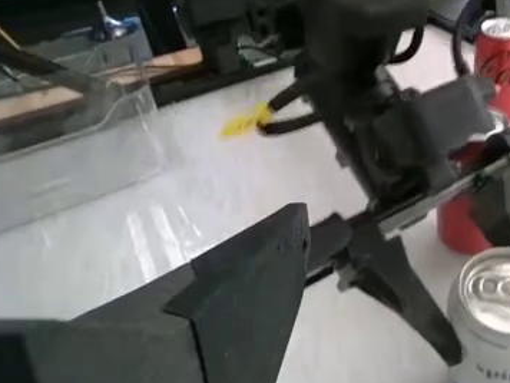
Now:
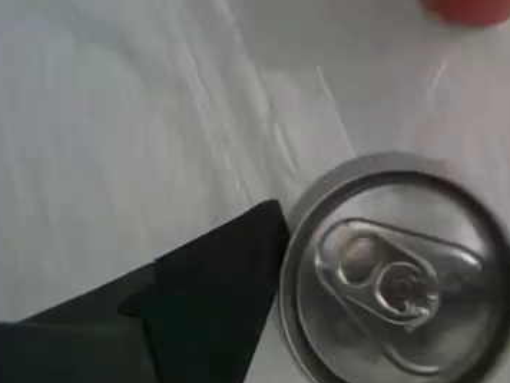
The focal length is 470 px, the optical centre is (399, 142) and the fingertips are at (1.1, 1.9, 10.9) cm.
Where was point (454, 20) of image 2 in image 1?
[465, 251]
